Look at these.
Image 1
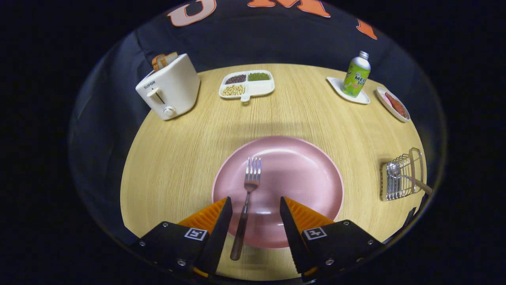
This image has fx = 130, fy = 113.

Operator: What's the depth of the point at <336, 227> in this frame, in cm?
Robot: about 6.1 cm
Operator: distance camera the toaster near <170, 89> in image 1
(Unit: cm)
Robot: about 22.6 cm
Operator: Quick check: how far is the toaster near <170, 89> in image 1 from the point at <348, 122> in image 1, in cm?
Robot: about 43.7 cm
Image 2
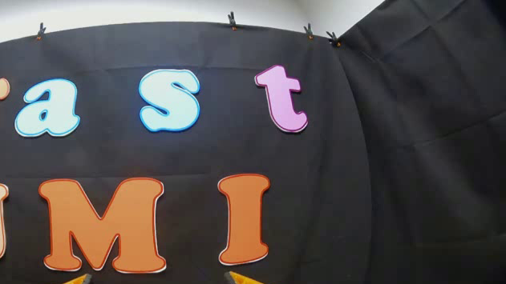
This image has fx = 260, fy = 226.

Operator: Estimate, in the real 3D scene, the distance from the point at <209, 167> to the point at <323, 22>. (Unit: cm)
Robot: about 199.6 cm
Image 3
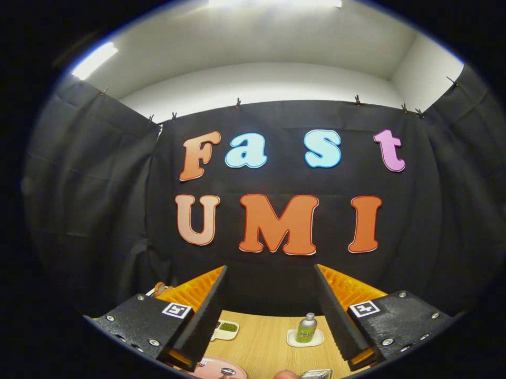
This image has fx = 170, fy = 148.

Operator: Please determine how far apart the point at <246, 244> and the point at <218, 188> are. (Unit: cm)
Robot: about 35.9 cm
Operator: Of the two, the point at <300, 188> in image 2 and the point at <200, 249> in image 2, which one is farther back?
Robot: the point at <300, 188> in image 2
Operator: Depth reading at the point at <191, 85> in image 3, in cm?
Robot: about 166.0 cm
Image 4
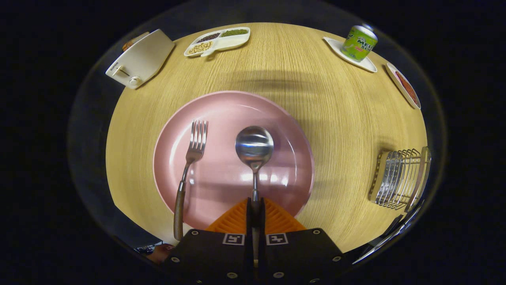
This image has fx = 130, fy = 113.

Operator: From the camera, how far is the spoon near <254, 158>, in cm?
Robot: about 13.3 cm
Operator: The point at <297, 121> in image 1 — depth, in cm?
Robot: about 26.7 cm
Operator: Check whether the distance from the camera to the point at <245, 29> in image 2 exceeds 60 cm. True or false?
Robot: true
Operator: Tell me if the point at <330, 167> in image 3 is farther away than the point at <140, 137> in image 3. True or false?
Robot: false
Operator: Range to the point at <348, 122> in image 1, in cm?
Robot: about 25.3 cm
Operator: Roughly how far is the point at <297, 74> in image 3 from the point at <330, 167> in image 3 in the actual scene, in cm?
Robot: about 146.3 cm
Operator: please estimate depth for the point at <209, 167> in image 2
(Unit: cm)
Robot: about 76.3 cm
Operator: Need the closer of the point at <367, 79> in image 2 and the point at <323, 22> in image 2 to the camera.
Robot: the point at <367, 79> in image 2
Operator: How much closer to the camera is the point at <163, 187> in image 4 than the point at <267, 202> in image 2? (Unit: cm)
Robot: 65.6 cm
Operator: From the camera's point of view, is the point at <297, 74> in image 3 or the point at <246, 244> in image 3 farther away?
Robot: the point at <297, 74> in image 3
